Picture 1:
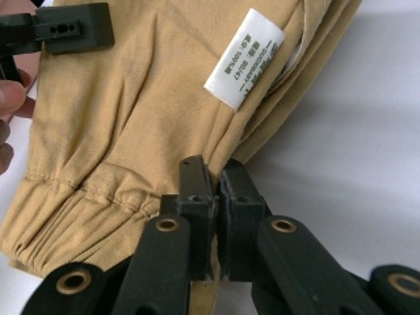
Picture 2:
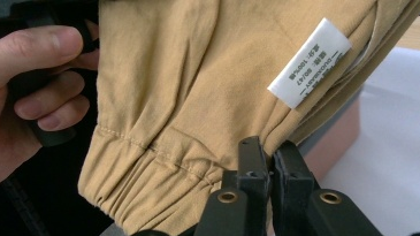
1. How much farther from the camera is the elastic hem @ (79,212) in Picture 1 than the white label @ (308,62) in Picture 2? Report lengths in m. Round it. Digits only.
0.05
